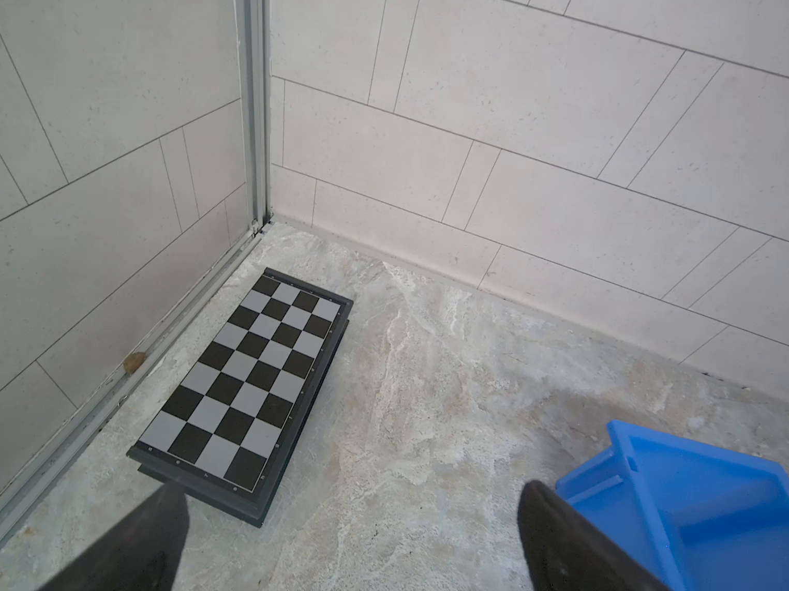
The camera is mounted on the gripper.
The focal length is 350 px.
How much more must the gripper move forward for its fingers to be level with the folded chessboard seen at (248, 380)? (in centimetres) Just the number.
20.4
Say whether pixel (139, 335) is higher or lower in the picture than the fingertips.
higher
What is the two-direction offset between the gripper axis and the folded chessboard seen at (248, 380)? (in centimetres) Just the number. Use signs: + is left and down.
[10.8, 14.0]
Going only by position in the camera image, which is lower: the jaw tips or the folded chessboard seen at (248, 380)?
the jaw tips
